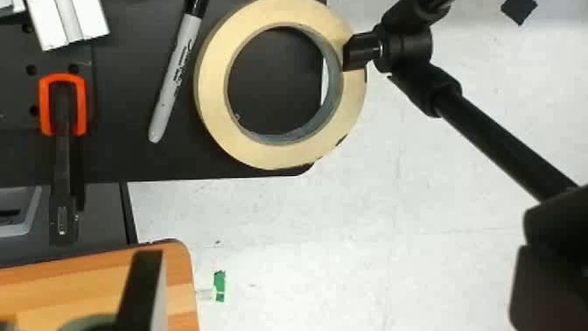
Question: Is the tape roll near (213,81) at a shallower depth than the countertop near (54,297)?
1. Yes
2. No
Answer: 1

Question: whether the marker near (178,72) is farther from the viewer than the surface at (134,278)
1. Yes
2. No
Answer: 1

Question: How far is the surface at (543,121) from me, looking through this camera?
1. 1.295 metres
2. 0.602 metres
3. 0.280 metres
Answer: 1

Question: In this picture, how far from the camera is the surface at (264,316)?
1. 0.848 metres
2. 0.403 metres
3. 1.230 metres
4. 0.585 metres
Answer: 3

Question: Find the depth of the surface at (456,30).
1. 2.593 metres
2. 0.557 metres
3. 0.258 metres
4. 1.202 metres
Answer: 4

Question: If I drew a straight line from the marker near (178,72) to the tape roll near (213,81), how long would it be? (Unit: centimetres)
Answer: 2.3 centimetres.

